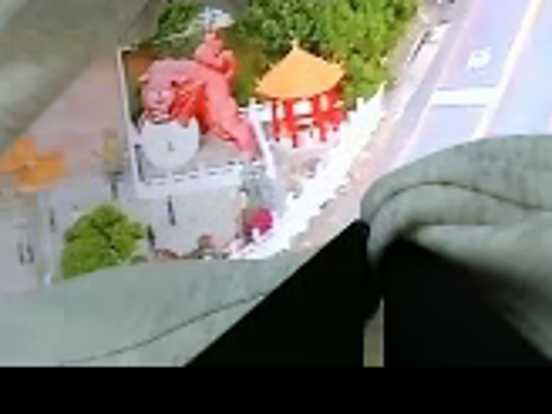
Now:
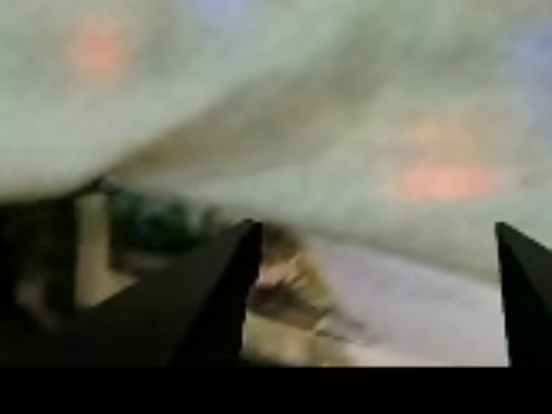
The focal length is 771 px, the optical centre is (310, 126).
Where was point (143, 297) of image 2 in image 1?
on the gripper
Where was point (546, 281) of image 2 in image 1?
on the gripper
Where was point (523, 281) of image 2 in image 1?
on the gripper
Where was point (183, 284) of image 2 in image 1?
on the gripper
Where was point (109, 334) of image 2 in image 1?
on the gripper
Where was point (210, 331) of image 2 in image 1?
on the gripper
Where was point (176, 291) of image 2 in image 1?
on the gripper
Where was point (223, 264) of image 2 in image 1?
on the gripper
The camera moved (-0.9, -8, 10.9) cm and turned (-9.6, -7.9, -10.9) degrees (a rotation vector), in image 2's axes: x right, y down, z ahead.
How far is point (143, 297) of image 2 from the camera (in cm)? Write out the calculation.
Match in image 1: it moves with the camera, so can't triangulate
Depth ≈ 12.5 cm
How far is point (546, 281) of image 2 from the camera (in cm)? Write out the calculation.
Match in image 1: it moves with the camera, so can't triangulate
Depth ≈ 13.3 cm
